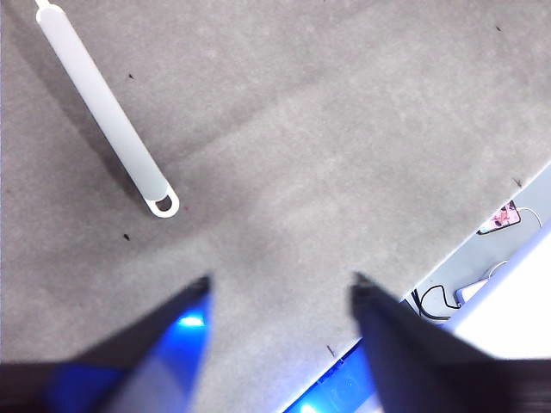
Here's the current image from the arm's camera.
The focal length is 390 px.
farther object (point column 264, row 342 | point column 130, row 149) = point column 130, row 149
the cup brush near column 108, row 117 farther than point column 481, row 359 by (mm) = 194
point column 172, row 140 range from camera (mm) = 285
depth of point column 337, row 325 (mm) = 271
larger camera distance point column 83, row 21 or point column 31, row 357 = point column 83, row 21
